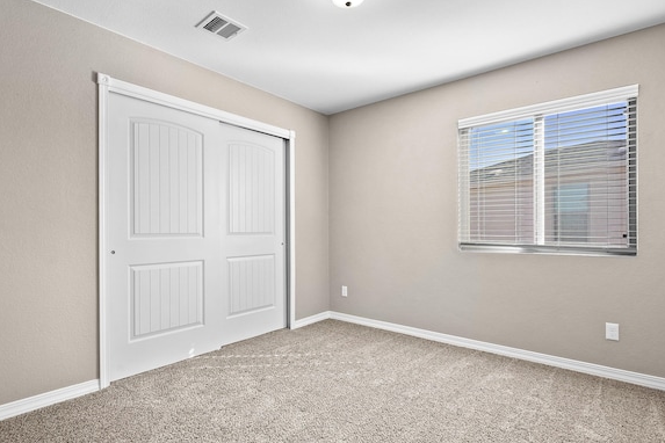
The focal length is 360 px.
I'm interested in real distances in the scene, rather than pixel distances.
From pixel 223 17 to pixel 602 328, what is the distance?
343 centimetres

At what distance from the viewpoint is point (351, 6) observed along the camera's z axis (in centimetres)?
215

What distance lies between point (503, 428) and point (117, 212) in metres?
2.79

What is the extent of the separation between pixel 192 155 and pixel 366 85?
1.76 m

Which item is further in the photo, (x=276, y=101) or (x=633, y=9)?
(x=276, y=101)

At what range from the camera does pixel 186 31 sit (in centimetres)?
251

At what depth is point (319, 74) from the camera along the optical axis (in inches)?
128

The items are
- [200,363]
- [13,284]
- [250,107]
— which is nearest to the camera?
[13,284]

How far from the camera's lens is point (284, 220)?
391 centimetres

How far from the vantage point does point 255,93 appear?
353 cm

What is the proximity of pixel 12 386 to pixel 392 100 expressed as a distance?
3825mm

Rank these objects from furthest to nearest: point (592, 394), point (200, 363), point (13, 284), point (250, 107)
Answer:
point (250, 107) > point (200, 363) > point (592, 394) > point (13, 284)

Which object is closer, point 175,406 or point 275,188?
point 175,406

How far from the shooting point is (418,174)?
144 inches

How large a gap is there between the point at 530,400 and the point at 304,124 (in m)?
3.26

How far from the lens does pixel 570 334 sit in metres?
2.82

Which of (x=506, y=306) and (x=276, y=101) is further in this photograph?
(x=276, y=101)

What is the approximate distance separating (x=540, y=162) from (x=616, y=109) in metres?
0.58

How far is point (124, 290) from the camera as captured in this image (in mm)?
2556

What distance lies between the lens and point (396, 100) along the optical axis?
3825mm

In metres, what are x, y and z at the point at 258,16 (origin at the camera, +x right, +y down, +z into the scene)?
(-0.49, -1.33, 2.34)

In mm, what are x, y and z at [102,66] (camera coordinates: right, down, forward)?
(-1584, -1066, 2439)

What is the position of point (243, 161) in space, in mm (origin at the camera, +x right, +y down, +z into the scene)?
(-866, -575, 3455)
